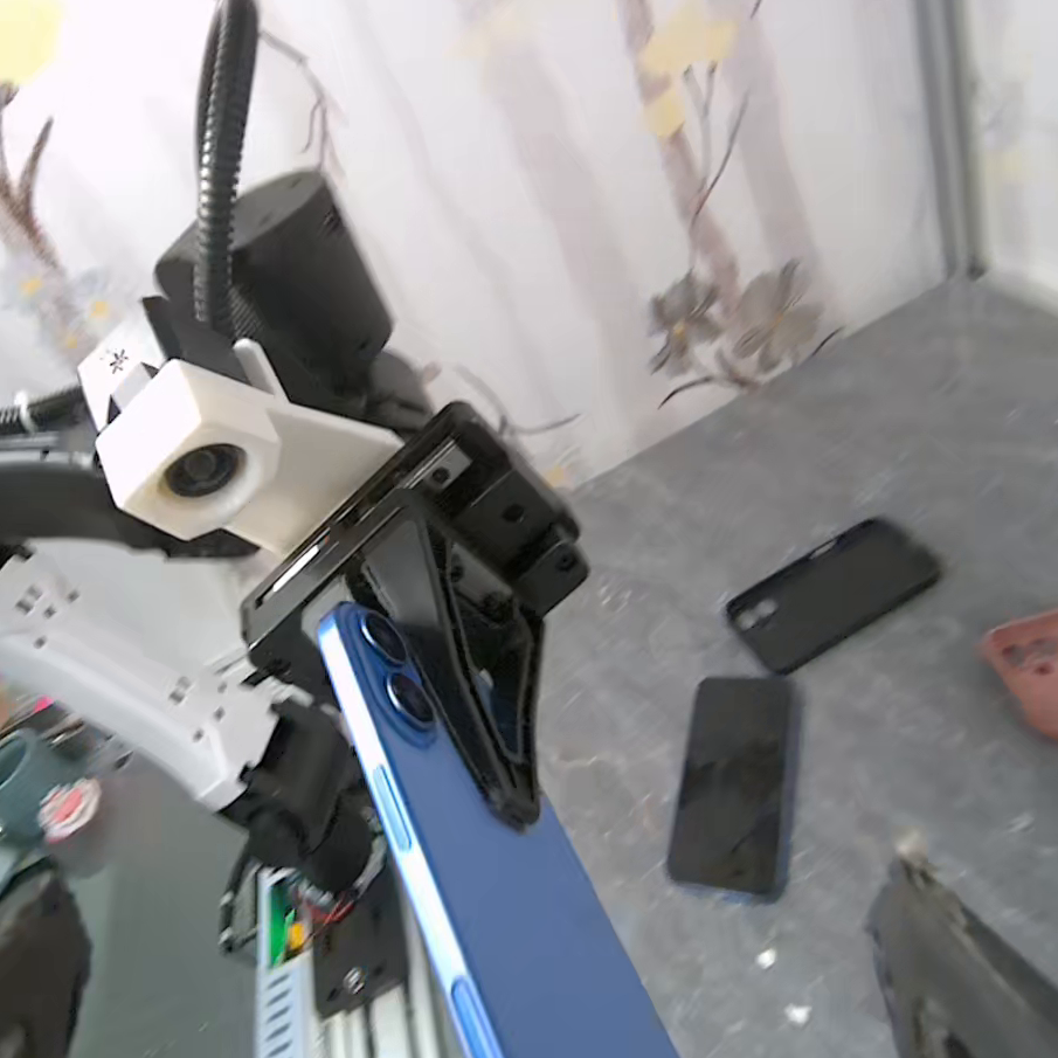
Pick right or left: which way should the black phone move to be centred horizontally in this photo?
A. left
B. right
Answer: A.
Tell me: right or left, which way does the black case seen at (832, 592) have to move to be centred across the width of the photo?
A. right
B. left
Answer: B.
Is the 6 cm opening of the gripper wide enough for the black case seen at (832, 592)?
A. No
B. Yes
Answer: A.
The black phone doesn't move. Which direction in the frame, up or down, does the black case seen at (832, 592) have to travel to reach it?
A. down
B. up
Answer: A.
